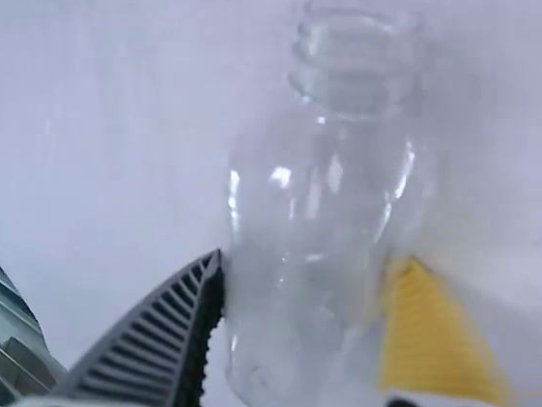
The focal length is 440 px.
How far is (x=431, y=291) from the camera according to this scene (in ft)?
0.373

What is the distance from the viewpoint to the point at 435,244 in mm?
125

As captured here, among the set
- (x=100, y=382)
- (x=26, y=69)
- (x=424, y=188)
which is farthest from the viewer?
(x=26, y=69)

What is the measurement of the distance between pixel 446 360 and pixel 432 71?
64 millimetres

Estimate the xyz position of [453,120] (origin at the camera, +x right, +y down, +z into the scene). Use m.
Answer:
(0.043, -0.020, 0.104)

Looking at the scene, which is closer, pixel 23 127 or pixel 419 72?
pixel 419 72

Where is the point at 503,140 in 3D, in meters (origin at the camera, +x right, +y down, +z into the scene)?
(0.053, -0.014, 0.100)

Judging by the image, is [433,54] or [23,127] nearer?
[433,54]

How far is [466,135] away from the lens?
10.4 centimetres

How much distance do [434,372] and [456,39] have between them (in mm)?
71

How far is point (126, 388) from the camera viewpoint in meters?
0.083

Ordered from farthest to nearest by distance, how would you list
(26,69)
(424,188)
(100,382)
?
(26,69) > (424,188) > (100,382)

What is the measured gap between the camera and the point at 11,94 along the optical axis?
197 mm

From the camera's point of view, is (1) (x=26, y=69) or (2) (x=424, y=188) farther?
(1) (x=26, y=69)

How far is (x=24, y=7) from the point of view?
15.8 centimetres

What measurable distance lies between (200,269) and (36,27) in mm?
115

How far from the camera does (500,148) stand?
10.2cm

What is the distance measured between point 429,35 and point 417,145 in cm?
2.7

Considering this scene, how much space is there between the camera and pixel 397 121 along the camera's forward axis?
0.111 m

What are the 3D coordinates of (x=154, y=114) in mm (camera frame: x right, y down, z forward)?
(-42, -32, 157)

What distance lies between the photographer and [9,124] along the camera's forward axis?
215mm
